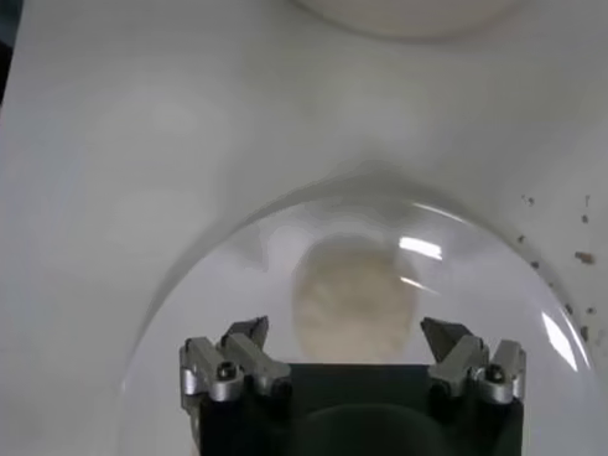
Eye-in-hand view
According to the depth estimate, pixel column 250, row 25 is 327 millimetres from the camera.
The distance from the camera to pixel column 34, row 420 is 279 millimetres.
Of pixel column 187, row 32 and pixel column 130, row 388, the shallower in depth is pixel column 130, row 388.
